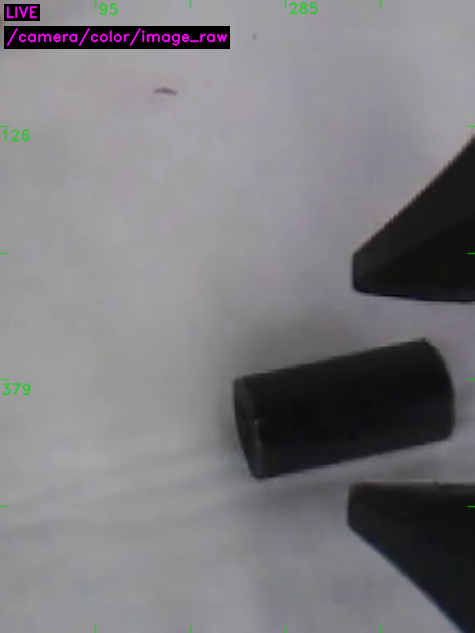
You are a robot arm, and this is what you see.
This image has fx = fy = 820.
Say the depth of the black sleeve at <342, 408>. 13.0 cm
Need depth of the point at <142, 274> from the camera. 15.2 cm
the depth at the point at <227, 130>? 16.4 cm
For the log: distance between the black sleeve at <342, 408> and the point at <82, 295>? 5.2 cm
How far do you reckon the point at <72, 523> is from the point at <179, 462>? 2.1 cm
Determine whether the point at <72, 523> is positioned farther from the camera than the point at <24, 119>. no
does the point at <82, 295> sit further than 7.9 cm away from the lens yes
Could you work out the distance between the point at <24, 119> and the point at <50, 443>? 6.4 cm
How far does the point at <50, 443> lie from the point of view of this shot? 13.9 cm
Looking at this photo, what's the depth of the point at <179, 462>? 14.0 cm
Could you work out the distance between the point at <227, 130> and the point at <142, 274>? 3.4 cm
